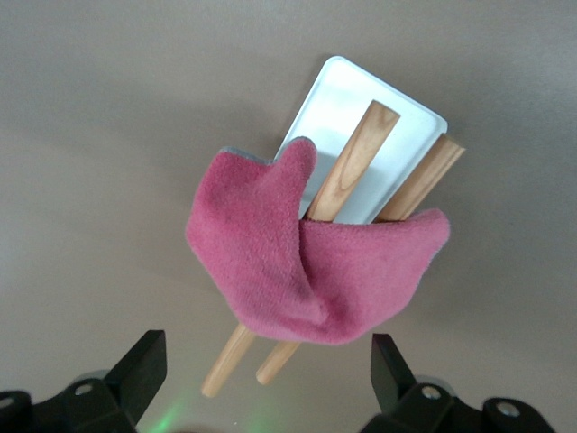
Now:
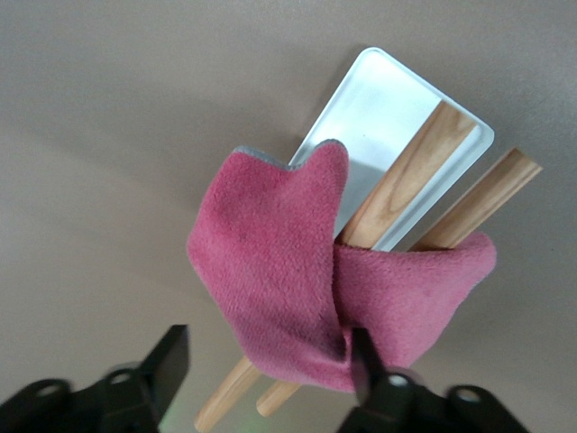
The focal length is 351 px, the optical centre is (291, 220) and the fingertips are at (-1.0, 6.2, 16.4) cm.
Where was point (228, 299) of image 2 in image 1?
[220, 271]
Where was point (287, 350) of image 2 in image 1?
[269, 308]
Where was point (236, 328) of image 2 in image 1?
[228, 295]
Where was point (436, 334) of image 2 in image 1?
[405, 298]
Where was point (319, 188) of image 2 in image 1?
[287, 175]
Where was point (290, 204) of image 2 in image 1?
[265, 190]
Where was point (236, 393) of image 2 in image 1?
[235, 356]
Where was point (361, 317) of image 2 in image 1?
[326, 277]
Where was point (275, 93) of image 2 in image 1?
[256, 100]
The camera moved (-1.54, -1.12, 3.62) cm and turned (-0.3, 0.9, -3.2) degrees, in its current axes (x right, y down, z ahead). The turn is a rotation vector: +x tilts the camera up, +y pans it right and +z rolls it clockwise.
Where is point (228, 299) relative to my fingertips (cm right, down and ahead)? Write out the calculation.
Same point in image 1: (220, 271)
Lens distortion: small
Corrected for the turn = (220, 271) rotated by (0.3, -0.9, 3.2) degrees = (212, 265)
Disparity in y = 265 - 299 = -34 px
Pixels from centre = 265 - 220 = 45 px
Depth = (focal length * move down - pixels from centre * move ahead) / disparity = (351 * (-1.12) - 45 * 3.62) / (-34) = (-393.12 - 162.9) / (-34) = -556.02 / (-34) = 16.4 cm
Right of the camera = (x - centre x) * depth / focal length = (228 - 291) * 16.4 / 351 = -2.9 cm
Down from the camera = (y - centre y) * depth / focal length = (299 - 220) * 16.4 / 351 = 3.7 cm
Offset = (right, down, depth) - fingertips = (-2.9, 3.7, 16.4) - (-1.0, 6.2, 16.4) = (-1.9, -2.5, 0.0) cm
Would closing now pinch that exact spot? no
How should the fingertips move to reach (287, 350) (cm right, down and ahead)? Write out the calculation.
Same point in image 1: (269, 308)
Lens distortion: small
Corrected for the turn = (269, 308) rotated by (0.3, -0.9, 3.2) degrees = (259, 305)
Disparity in y = 305 - 350 = -45 px
Pixels from centre = 305 - 220 = 85 px
Depth = (focal length * move down - pixels from centre * move ahead) / disparity = (351 * (-1.12) - 85 * 3.62) / (-45) = (-393.12 - 307.7) / (-45) = -700.82 / (-45) = 15.6 cm
Right of the camera = (x - centre x) * depth / focal length = (287 - 291) * 15.6 / 351 = -0.2 cm
Down from the camera = (y - centre y) * depth / focal length = (350 - 220) * 15.6 / 351 = 5.8 cm
Offset = (right, down, depth) - fingertips = (-0.2, 5.8, 15.6) - (-1.0, 6.2, 16.4) = (0.8, -0.4, -0.8) cm
Would closing now pinch that exact spot? yes
